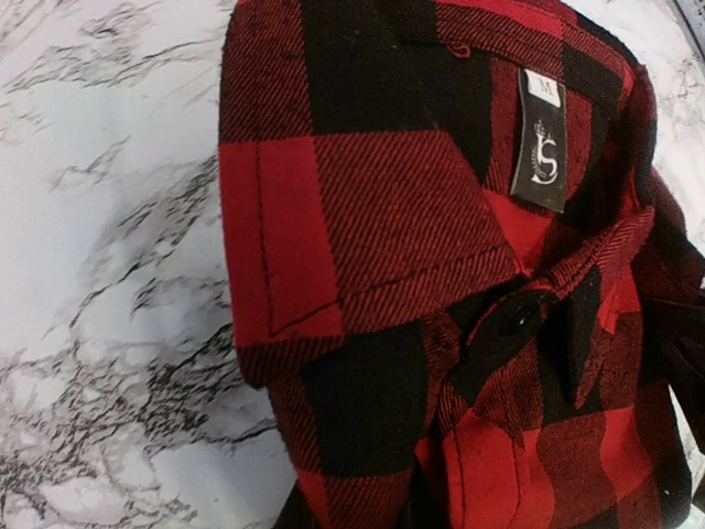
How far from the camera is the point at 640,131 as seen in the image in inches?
3.53

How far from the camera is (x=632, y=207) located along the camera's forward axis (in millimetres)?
89

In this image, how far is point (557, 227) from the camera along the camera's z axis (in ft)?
0.286

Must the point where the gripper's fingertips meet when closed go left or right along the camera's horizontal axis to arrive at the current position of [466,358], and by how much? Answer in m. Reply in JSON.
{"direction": "right", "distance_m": 0.024}

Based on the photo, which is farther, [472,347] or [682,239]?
[682,239]

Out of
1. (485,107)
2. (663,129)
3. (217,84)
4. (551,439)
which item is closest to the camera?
(485,107)

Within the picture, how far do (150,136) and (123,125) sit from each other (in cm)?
1.2

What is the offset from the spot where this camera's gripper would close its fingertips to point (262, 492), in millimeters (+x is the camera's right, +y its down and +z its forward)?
(-37, 28, 25)

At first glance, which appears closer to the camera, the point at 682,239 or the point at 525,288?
the point at 525,288

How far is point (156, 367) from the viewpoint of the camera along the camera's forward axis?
0.111 m

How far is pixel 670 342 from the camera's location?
0.122 meters

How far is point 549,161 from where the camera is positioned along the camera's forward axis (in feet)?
0.257

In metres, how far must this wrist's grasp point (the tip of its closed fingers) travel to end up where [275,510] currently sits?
0.056

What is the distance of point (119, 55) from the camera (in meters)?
0.107

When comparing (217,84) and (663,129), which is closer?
(217,84)

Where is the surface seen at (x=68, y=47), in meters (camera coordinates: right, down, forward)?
(-0.119, -0.091, 0.100)

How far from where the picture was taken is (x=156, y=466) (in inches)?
4.29

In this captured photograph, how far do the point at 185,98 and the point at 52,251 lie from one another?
7.3 cm

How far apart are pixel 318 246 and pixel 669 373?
16.3cm

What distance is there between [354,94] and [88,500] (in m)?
0.165

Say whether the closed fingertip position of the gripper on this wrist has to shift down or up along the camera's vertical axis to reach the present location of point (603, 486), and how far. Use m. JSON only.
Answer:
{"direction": "down", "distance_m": 0.022}

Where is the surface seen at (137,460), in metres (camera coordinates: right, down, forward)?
(-0.081, 0.069, 0.107)

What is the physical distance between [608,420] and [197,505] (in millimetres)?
154

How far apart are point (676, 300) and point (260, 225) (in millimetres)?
160

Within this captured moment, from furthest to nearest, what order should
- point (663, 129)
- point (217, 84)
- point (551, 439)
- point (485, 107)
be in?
point (663, 129)
point (217, 84)
point (551, 439)
point (485, 107)

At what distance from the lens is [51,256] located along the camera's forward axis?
0.331 feet

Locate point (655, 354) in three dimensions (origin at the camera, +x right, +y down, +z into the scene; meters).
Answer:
(0.130, 0.036, 0.125)
